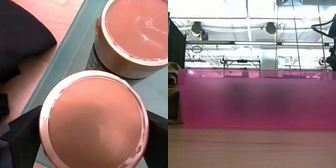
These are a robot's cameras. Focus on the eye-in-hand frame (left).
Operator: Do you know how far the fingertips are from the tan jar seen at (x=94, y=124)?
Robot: 3.6 cm
